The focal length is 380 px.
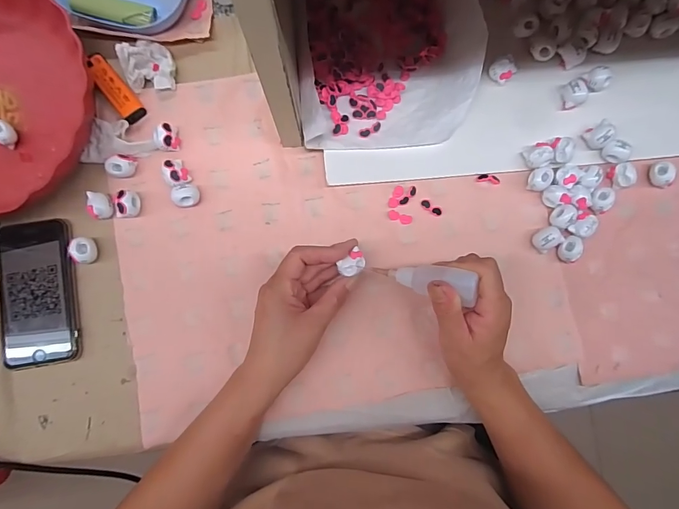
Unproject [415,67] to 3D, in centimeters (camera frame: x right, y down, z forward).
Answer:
(7.8, -19.1, 39.3)

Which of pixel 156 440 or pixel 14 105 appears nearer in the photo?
pixel 156 440

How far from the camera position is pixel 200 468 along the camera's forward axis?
1.028ft

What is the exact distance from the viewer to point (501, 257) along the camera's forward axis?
1.257 feet

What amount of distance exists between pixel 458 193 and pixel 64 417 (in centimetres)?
44.4

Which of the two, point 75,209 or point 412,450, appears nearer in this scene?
point 412,450

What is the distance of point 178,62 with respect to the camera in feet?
1.397

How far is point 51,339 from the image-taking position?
0.377 m

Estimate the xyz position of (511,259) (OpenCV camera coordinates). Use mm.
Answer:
(176, 5, 384)

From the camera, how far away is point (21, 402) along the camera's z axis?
1.233 feet

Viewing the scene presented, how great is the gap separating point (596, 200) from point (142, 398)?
1.611ft

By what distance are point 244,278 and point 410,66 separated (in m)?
0.274

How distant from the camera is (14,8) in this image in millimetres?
401

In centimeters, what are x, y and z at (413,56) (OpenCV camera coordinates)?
(7.6, -20.1, 39.2)

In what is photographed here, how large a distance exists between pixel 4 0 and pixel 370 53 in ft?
1.205

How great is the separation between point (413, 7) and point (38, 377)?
1.725 ft

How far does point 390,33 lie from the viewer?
403mm

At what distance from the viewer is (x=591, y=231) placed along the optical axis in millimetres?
371

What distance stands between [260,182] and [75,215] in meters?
0.190

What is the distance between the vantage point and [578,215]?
383 mm
